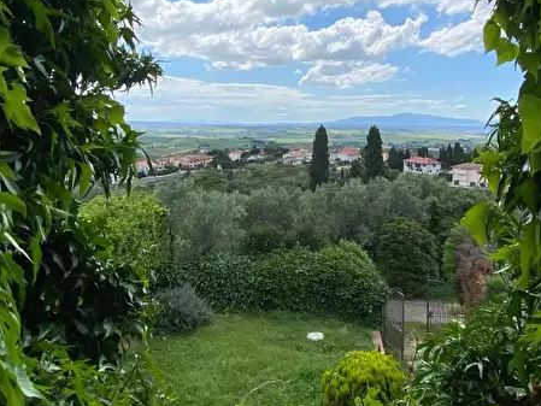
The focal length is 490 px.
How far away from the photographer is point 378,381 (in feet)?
12.1

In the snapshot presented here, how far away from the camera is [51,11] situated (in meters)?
1.21

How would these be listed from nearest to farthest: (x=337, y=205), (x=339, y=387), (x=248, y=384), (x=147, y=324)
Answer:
(x=147, y=324), (x=339, y=387), (x=248, y=384), (x=337, y=205)

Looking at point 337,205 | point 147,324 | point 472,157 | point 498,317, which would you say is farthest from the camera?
point 337,205

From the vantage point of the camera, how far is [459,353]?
1.50m

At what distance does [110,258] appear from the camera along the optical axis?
165 centimetres

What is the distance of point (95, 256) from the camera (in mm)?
1574

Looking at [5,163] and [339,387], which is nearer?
[5,163]

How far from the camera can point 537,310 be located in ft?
3.38

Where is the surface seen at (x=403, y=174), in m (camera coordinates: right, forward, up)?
(3.38, 11.99, 0.76)

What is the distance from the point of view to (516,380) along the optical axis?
49.9 inches

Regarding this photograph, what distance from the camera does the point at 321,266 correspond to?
981cm

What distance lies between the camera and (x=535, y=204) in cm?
90

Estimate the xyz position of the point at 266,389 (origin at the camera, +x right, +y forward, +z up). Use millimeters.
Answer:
(5, 5710, -1999)

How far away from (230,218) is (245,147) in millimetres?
1606

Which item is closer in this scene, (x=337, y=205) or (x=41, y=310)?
(x=41, y=310)

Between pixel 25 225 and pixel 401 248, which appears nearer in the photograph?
pixel 25 225

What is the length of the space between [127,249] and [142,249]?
12 cm

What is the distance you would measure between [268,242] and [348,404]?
23.3ft

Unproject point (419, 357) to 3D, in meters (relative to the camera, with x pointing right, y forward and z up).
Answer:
(0.55, 1.80, -0.54)

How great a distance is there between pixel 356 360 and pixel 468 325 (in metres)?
2.53

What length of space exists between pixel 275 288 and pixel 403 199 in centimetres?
340

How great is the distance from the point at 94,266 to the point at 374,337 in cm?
746
